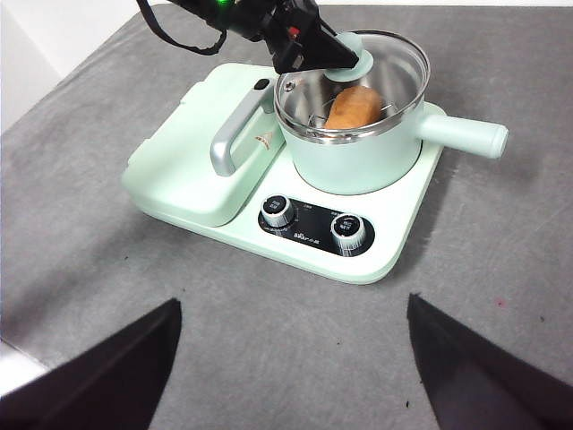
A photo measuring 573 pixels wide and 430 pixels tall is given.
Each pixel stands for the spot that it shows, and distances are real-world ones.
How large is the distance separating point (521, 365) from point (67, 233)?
643 millimetres

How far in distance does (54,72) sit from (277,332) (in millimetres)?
1503

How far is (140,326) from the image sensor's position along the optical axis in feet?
0.333

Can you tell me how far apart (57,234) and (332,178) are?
0.434 m

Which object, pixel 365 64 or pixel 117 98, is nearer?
pixel 365 64

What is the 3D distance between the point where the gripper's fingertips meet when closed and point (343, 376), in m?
0.299

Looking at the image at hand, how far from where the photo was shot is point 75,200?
2.104 feet

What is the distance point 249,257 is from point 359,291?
5.63 inches

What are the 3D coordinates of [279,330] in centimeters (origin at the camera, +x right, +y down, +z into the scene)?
(-1.5, 12.5, 43.3)

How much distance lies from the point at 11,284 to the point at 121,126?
12.55 inches

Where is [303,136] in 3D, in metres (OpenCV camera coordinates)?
(0.010, -0.077, 0.400)

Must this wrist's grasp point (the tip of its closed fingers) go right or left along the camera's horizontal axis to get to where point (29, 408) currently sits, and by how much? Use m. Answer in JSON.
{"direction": "left", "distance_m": 0.046}

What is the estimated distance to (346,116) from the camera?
40.2 centimetres

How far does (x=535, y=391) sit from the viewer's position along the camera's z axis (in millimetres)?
73

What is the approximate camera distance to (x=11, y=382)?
0.470 meters

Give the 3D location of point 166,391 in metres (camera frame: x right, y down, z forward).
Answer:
(-0.133, 0.185, 0.422)

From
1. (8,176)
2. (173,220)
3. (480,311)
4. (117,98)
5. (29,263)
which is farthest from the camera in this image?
(117,98)

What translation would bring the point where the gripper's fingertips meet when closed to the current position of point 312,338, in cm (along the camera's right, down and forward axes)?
(1.9, 9.9, 29.6)

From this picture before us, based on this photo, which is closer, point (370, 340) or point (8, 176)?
point (370, 340)

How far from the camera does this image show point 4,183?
0.715m

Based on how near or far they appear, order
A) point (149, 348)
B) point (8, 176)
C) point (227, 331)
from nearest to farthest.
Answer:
point (149, 348)
point (227, 331)
point (8, 176)

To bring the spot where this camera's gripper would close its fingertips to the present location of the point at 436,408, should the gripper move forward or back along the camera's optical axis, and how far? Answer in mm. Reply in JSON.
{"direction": "back", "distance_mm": 19}

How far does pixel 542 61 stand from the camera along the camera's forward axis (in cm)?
58.3

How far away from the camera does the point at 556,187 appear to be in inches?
18.01

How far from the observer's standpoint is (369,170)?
0.416 m

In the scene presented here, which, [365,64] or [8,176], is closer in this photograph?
[365,64]

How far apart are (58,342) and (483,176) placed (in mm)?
551
